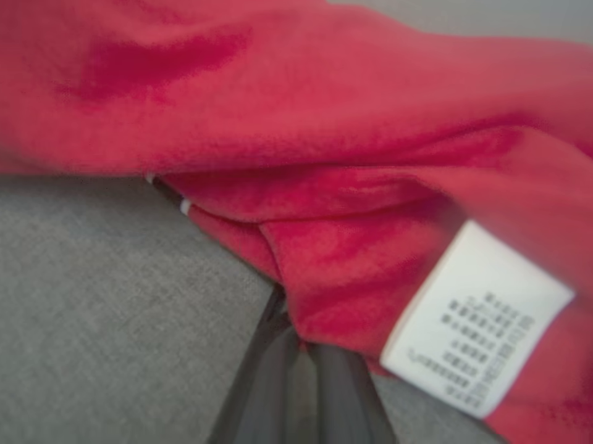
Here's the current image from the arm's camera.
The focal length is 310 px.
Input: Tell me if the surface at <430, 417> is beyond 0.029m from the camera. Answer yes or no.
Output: yes
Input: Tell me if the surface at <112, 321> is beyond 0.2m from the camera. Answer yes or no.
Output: no
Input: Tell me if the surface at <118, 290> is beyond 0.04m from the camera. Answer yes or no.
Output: yes
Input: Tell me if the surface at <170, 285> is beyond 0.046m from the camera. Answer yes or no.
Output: yes
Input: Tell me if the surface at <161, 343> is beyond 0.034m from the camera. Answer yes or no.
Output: yes
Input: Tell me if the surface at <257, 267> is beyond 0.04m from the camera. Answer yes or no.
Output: yes
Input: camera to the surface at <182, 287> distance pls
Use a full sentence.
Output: The z-distance from the camera to the surface at <182, 287> is 0.090m.
